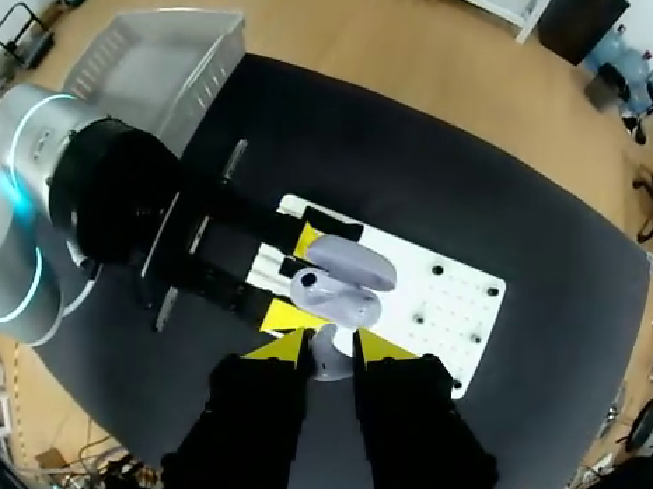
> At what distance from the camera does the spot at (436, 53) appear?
Approx. 47.0 in
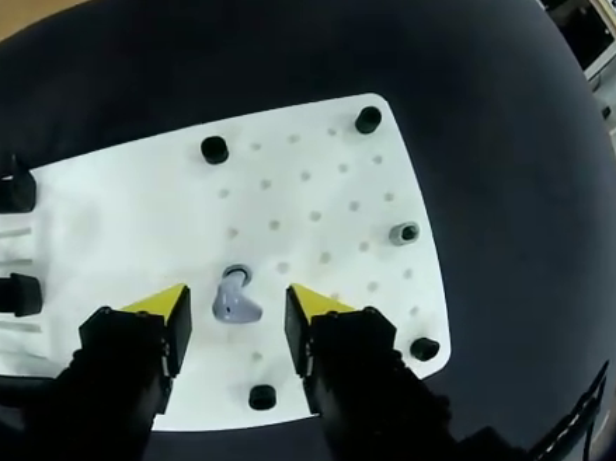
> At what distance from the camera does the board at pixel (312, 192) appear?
Approx. 5.7 in
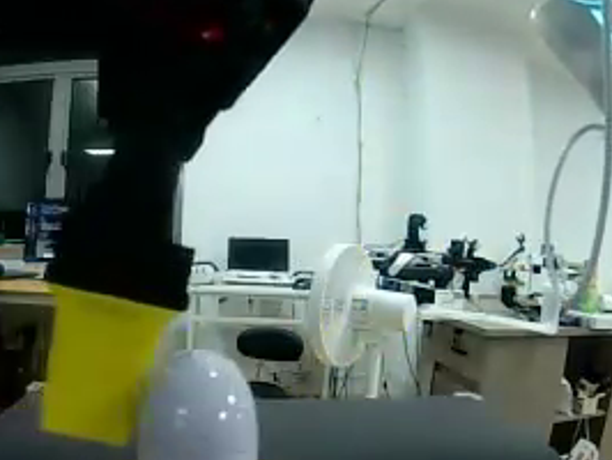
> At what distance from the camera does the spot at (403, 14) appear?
Approx. 114.9 in
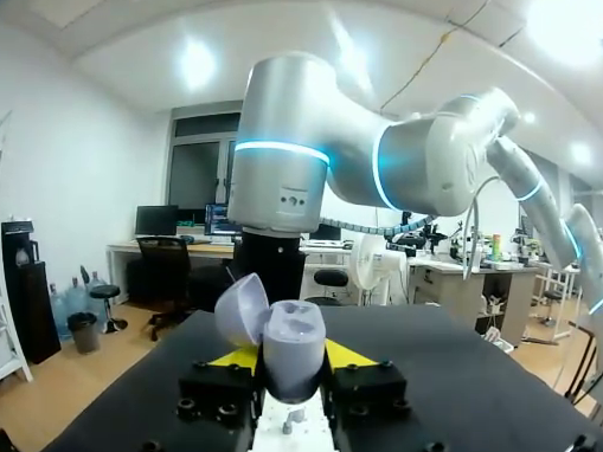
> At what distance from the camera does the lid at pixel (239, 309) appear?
Approx. 3.8 in
